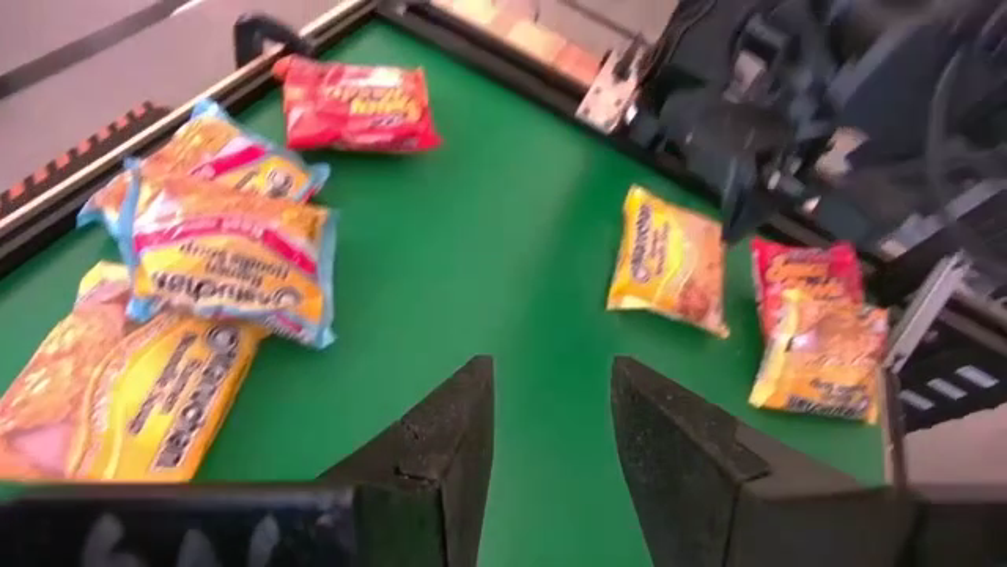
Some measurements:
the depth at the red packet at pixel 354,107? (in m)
0.482 metres.
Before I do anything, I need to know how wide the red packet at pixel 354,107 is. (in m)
0.139 metres.
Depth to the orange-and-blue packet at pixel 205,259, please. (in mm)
327 millimetres.
